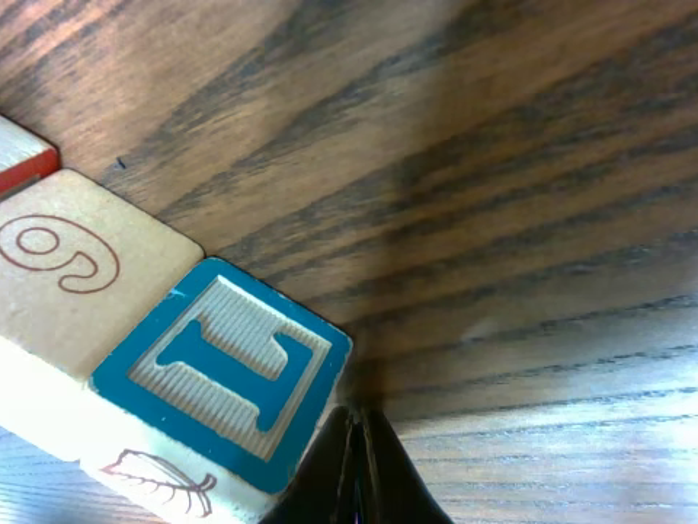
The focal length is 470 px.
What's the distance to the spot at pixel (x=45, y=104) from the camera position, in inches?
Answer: It's roughly 3.0 in from the lens.
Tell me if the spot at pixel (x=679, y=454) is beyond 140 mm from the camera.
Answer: no
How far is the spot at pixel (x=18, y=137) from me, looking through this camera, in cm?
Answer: Maybe 7.8 cm.
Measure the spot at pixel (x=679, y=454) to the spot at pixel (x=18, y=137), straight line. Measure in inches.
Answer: Straight line: 4.7 in.
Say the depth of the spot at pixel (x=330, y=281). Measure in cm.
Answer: I'd estimate 7.8 cm.
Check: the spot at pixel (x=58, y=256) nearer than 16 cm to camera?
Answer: yes
